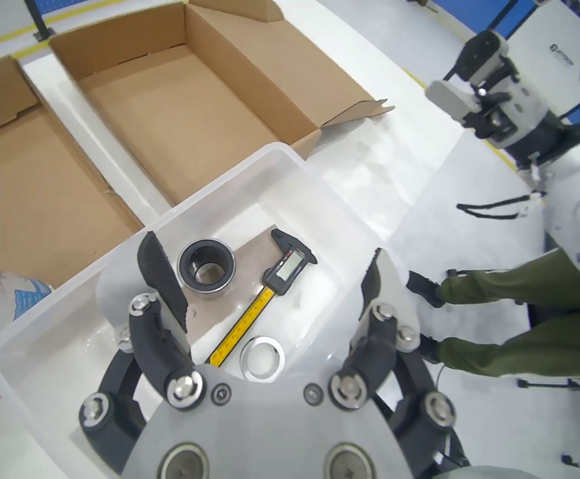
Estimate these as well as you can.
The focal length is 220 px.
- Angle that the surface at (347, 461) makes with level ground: 37 degrees
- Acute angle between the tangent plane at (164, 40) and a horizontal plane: 86 degrees
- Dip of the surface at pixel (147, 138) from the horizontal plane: 0 degrees
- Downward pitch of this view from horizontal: 64 degrees
